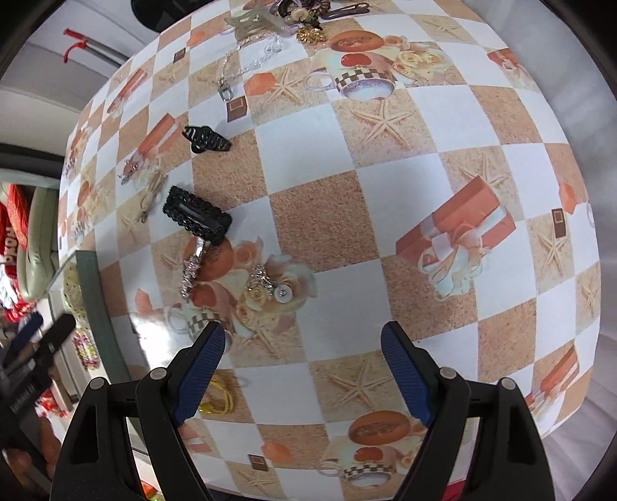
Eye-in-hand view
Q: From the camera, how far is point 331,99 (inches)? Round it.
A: 6 inches
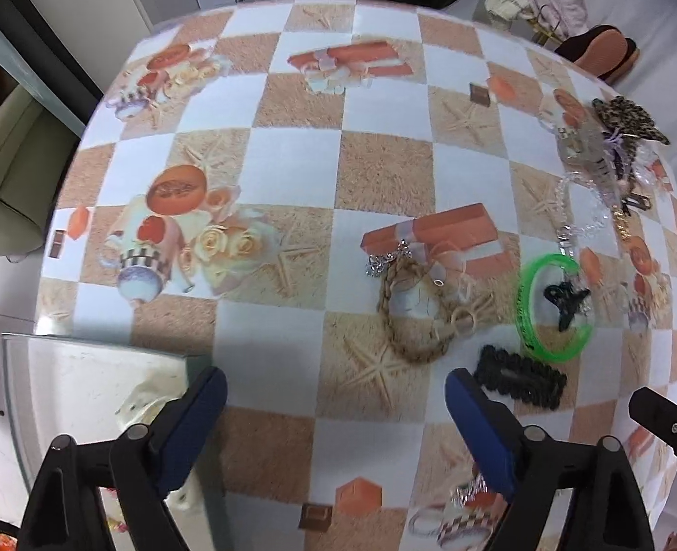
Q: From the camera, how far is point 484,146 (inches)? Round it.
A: 8 inches
